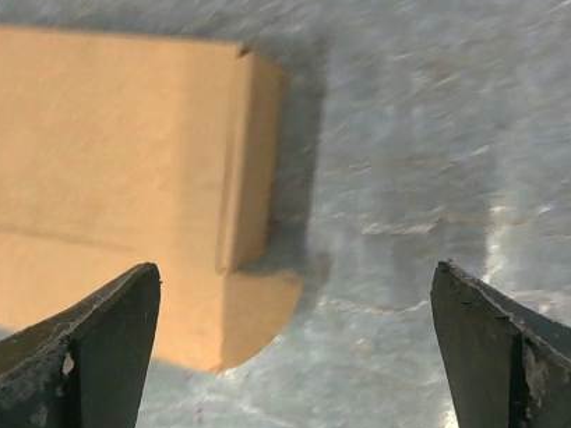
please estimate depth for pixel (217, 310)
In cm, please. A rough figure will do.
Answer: 23 cm
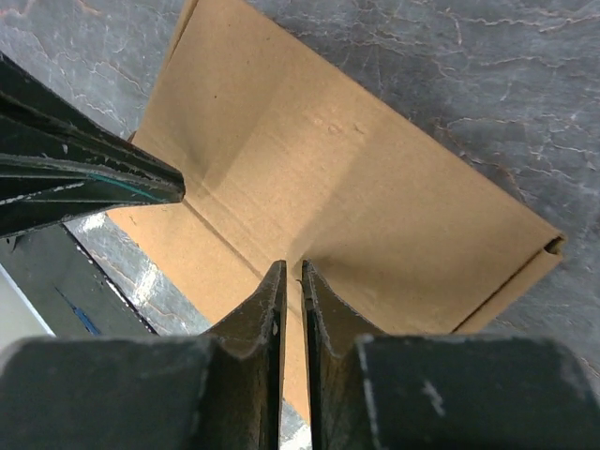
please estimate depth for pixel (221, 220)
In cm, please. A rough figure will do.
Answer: 17 cm
